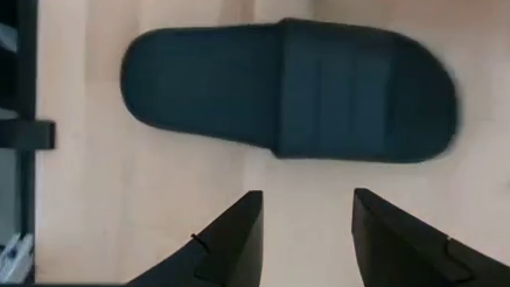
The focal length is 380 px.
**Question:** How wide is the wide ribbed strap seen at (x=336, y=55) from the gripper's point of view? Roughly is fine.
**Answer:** 7 centimeters

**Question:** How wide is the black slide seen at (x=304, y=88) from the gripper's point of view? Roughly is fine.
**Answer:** 9 centimeters

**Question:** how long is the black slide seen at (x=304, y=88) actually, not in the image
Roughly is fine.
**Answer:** 24 centimeters

